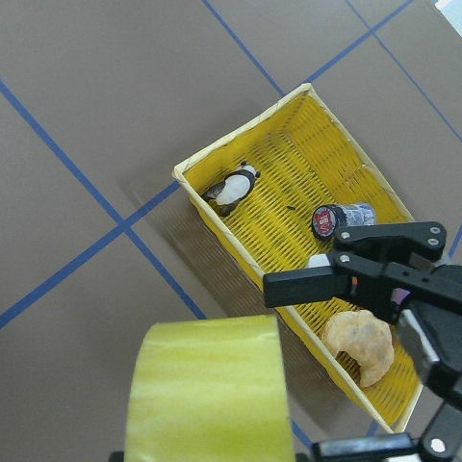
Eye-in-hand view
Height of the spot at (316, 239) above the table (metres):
0.016
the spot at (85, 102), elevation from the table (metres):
0.000
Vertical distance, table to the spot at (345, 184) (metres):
0.045
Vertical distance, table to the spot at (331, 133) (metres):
0.069
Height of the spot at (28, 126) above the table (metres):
0.000
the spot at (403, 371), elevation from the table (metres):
0.048
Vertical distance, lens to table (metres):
0.438
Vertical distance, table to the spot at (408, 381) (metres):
0.056
